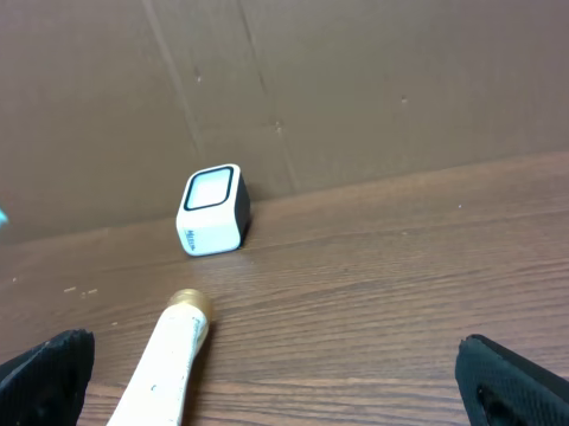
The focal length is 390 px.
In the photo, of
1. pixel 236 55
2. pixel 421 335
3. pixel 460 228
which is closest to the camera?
pixel 421 335

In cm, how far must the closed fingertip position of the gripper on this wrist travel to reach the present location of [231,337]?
30.7

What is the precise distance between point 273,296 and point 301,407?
14.8cm

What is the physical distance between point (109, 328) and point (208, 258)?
0.507 feet

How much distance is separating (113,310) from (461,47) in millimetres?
582

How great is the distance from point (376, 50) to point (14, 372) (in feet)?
1.883

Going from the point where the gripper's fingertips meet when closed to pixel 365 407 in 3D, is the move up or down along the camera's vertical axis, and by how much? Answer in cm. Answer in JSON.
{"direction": "down", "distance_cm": 10.7}

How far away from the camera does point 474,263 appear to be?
0.385 meters

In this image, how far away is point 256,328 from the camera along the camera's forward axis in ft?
1.268

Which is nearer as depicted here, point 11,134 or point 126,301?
point 126,301

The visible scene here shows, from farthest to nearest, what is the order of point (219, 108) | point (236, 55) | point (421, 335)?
point (219, 108)
point (236, 55)
point (421, 335)

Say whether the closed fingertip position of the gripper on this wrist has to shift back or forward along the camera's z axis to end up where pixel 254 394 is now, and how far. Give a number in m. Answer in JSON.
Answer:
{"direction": "forward", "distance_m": 0.220}

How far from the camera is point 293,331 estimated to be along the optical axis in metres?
0.369

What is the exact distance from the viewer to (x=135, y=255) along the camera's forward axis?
62.7 cm

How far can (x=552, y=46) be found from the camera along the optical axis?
1.651 ft

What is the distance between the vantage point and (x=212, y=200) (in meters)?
0.552

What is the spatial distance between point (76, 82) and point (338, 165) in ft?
1.582

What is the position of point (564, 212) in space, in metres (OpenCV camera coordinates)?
(0.303, -0.001, 0.420)

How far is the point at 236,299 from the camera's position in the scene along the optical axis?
0.440 meters

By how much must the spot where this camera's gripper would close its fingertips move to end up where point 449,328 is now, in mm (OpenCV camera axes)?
(140, 62, 227)

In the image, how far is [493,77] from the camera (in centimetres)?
53.4

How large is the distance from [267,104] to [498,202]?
0.360m

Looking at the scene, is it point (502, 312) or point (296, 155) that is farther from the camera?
point (296, 155)

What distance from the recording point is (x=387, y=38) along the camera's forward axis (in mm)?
537

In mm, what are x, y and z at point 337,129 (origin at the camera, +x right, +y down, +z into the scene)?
(84, -133, 612)

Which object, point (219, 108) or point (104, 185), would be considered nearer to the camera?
point (219, 108)

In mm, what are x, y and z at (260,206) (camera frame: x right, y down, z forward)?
(-42, -11, 664)
